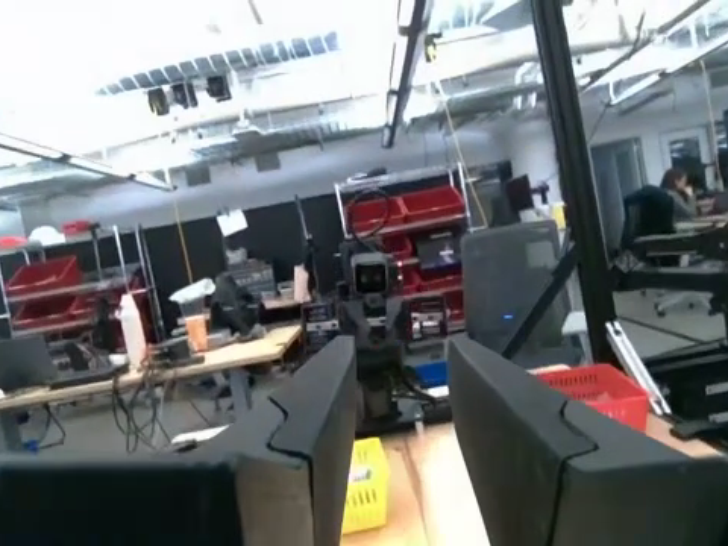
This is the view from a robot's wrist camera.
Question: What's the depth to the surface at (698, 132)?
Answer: ~4401 mm

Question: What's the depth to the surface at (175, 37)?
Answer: ~3426 mm

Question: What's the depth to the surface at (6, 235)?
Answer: ~4536 mm

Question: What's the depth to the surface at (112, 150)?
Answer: ~4470 mm

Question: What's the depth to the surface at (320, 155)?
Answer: ~4677 mm

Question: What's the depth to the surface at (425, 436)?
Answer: ~714 mm

